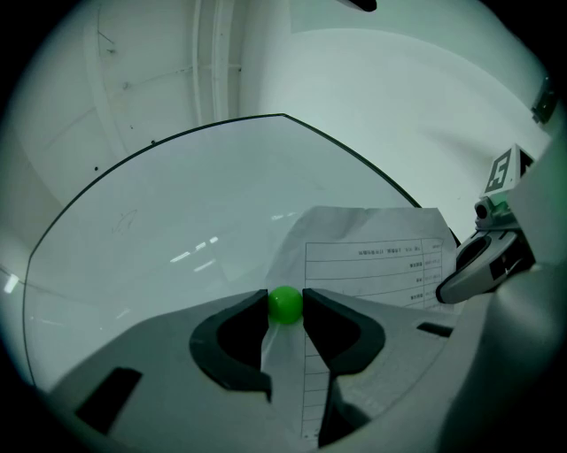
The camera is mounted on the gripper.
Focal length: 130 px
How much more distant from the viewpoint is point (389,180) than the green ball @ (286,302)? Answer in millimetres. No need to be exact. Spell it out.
One hundred thirty-two millimetres.
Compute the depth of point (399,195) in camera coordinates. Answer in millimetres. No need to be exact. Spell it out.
Two hundred ten millimetres.
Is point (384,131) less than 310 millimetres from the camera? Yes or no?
No.
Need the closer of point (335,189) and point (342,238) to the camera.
Point (342,238).
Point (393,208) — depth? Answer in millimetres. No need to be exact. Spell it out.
One hundred eighty-six millimetres.
